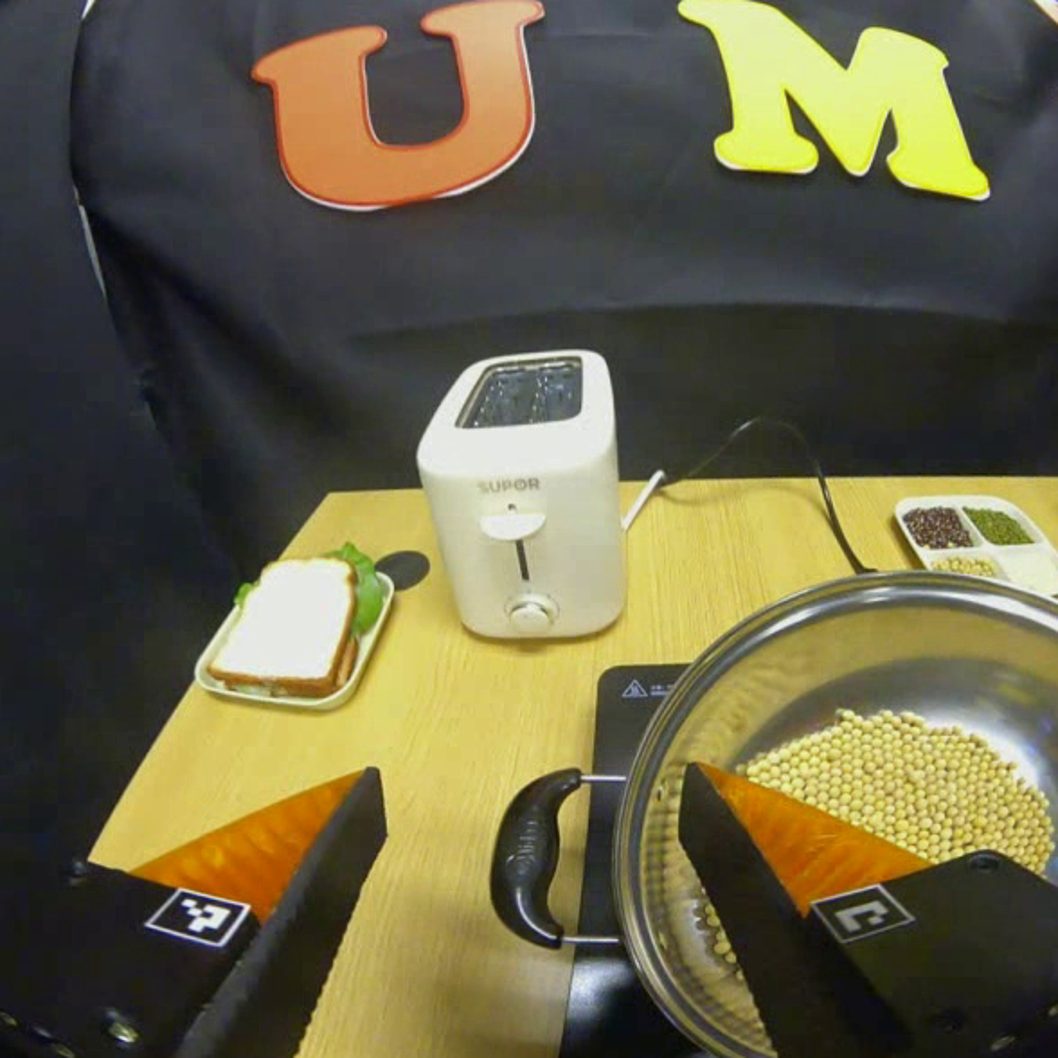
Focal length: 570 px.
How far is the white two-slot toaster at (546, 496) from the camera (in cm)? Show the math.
Physical size ≈ 11.3 cm
Edges: (430, 508), (619, 489)
Size in the image = √((619 - 430)² + (508 - 489)²) = 190 px
Depth = focal length · physical size / size in the image = 570 · 11.3 / 190 = 33.9 cm
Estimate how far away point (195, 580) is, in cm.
73.3
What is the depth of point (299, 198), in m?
0.47
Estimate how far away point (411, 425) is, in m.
0.64
